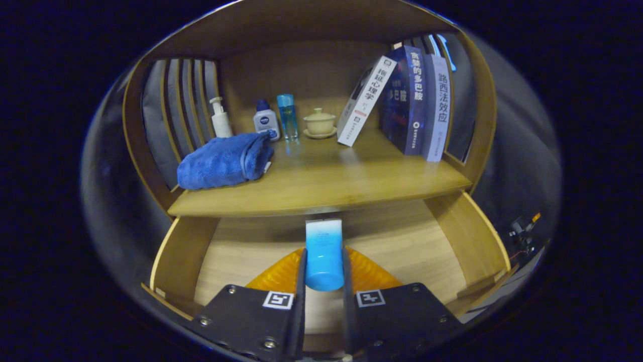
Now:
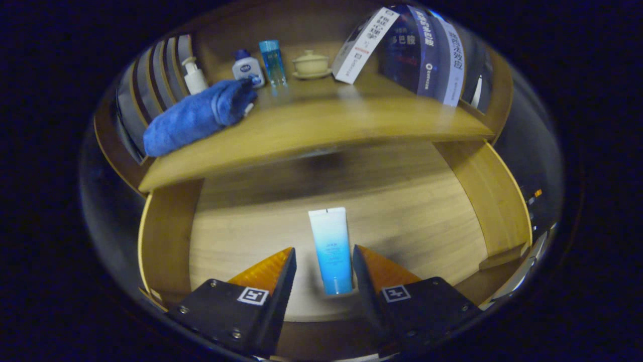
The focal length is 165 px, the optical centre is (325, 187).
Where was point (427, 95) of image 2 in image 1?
[414, 154]
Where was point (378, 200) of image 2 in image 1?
[365, 246]
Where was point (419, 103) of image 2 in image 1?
[406, 164]
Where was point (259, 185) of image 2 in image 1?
[270, 227]
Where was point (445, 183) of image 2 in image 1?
[427, 231]
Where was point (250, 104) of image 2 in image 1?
[269, 162]
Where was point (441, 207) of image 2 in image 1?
[420, 251]
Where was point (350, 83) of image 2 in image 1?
[350, 146]
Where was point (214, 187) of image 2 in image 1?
[230, 223]
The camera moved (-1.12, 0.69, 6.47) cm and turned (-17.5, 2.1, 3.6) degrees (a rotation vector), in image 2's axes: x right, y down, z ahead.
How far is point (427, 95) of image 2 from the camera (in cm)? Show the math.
In image 1: (414, 154)
Lens distortion: too large to triangulate
Depth by eye ≈ 19.6 cm
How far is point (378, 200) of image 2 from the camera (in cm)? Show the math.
In image 1: (365, 246)
Lens distortion: too large to triangulate
Depth by eye ≈ 22.2 cm
